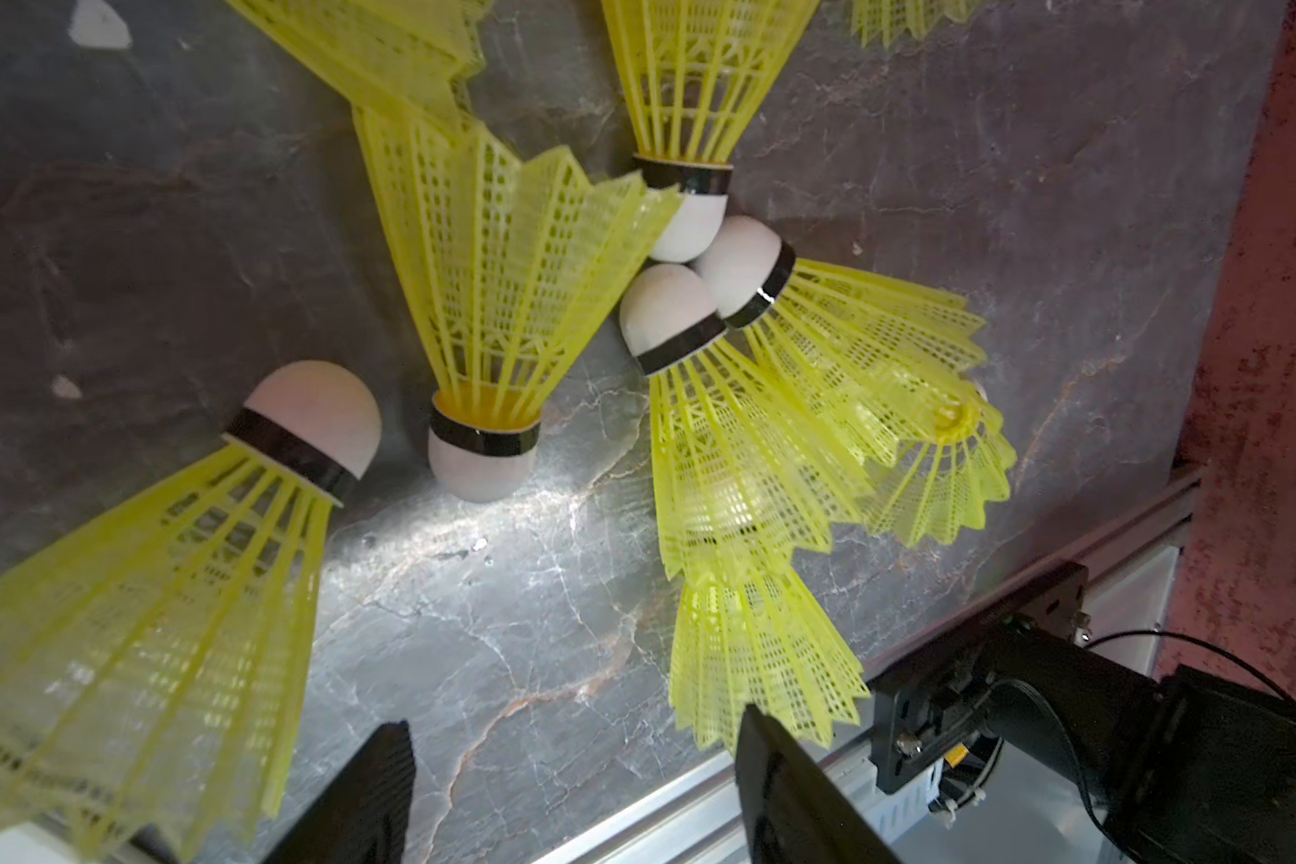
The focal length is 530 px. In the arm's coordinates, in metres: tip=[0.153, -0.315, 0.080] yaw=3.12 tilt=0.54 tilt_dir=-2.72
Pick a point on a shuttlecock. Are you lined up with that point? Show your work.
Shuttlecock: at (701, 34)
Where the gripper would land: (463, 577)
Gap right in the image: about 0.048 m
Gap up in the image: about 0.125 m
Image right, in the arm's axes = (cos(yaw), sin(yaw)) = (cos(3.12), sin(3.12)) = (-1.000, 0.022)
Image up, in the arm's axes = (-sin(yaw), cos(yaw)) = (-0.022, -1.000)
Move = gap right * image right + gap up * image up = 0.048 * (-1.000, 0.022) + 0.125 * (-0.022, -1.000) = (-0.051, -0.124) m
New position = tip + move = (0.153, -0.315) + (-0.051, -0.124) = (0.102, -0.439) m
Distance to move = sqrt((-0.051)^2 + (-0.124)^2) = 0.134 m
Lined up (within 0.02 m)? 0.134 >= 0.02, so no
